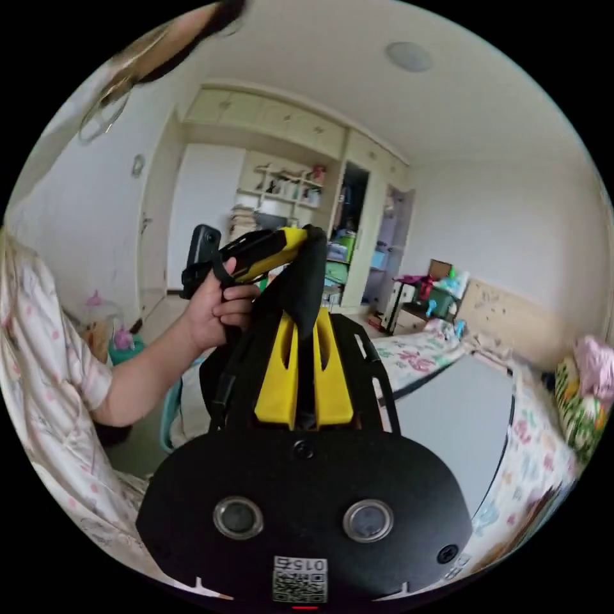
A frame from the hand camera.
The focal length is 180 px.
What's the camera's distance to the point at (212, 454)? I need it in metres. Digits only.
0.04

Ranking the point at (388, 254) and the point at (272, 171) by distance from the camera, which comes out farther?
point at (388, 254)

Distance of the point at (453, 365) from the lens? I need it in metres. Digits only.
1.01

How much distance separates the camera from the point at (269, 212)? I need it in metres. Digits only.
2.82

